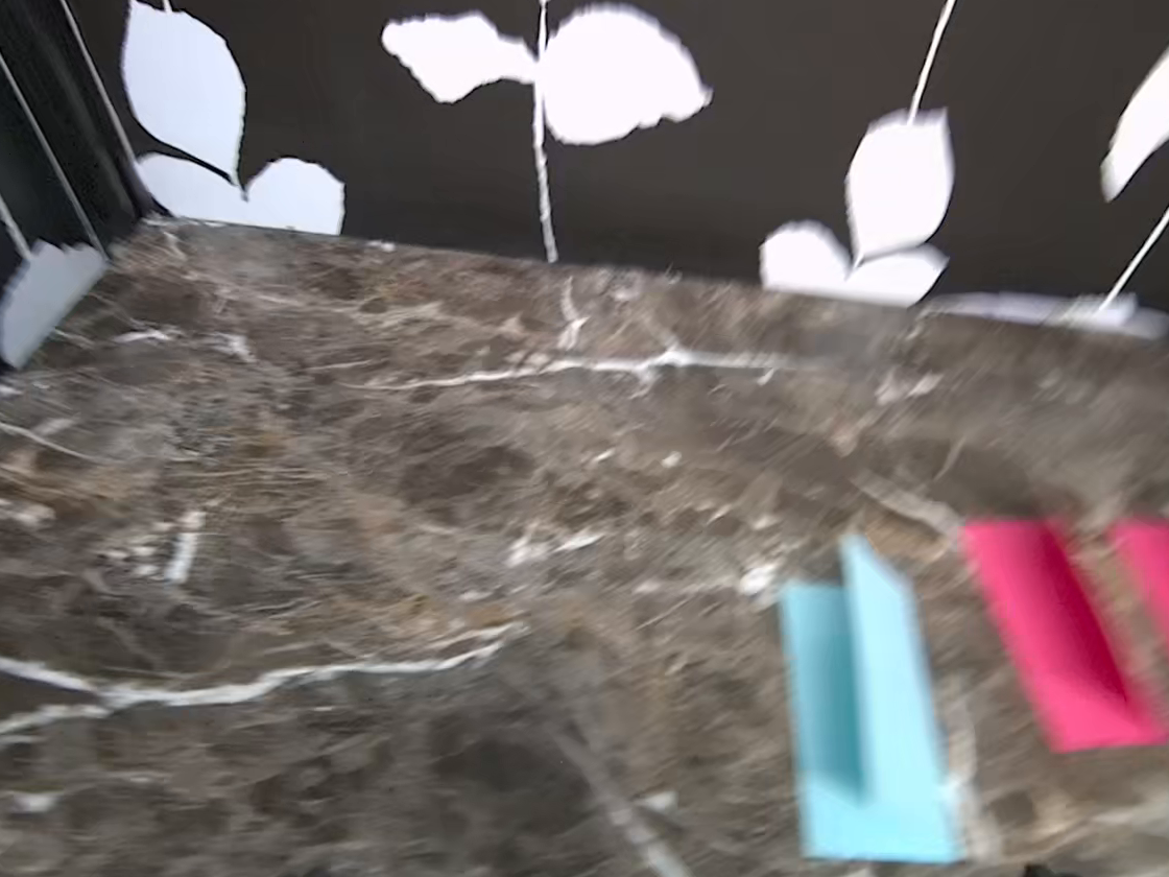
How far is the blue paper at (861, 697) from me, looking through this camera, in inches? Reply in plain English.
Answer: The blue paper at (861, 697) lies at roughly 11.9 in from the camera.
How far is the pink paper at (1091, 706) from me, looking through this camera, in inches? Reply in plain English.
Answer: The pink paper at (1091, 706) lies at roughly 12.2 in from the camera.
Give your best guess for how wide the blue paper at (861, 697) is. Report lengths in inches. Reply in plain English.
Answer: The true width of the blue paper at (861, 697) is 2.5 in.
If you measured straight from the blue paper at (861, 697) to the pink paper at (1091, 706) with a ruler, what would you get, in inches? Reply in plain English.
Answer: The straight-line distance between the blue paper at (861, 697) and the pink paper at (1091, 706) is 4.1 in.
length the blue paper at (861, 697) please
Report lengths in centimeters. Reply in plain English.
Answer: In real life, the blue paper at (861, 697) is about 11.2 cm long.
